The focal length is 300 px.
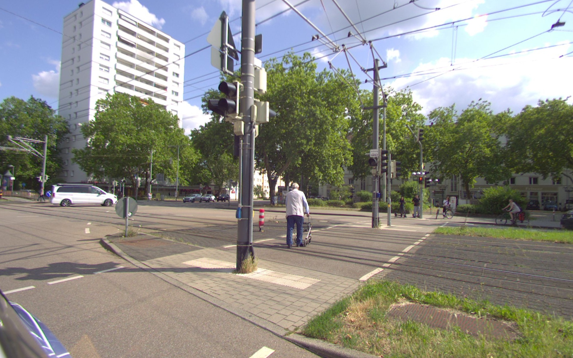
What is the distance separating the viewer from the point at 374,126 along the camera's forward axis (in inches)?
2188

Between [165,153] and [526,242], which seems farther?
[165,153]

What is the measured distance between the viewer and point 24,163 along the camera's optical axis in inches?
2496

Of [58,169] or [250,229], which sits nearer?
[250,229]

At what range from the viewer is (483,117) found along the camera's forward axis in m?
50.0

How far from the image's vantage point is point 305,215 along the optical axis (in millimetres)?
8143

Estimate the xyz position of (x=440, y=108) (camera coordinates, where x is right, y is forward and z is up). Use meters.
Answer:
(28.64, 57.31, 12.67)

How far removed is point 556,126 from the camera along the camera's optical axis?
46.5m

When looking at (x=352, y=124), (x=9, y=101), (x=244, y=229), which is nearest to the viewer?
(x=244, y=229)

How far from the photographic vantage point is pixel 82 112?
7162 centimetres

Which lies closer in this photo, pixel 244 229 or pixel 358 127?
pixel 244 229

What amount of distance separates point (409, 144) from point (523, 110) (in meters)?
18.1

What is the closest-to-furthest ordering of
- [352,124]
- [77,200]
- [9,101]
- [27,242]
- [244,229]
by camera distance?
[27,242] → [244,229] → [77,200] → [352,124] → [9,101]

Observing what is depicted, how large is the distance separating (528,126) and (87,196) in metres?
57.1

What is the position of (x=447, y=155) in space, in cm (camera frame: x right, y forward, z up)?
(2662, 5106, 371)

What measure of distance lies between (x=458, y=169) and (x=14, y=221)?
59941 mm

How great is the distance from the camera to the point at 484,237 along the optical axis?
1122cm

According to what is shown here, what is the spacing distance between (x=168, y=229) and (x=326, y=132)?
2598 centimetres

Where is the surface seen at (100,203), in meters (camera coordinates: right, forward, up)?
(-16.91, 27.29, -2.13)

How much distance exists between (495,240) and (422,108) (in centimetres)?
5892

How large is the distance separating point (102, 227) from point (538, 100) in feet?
195

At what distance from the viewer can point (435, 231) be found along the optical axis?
12777mm

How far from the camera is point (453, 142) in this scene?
47.4 metres
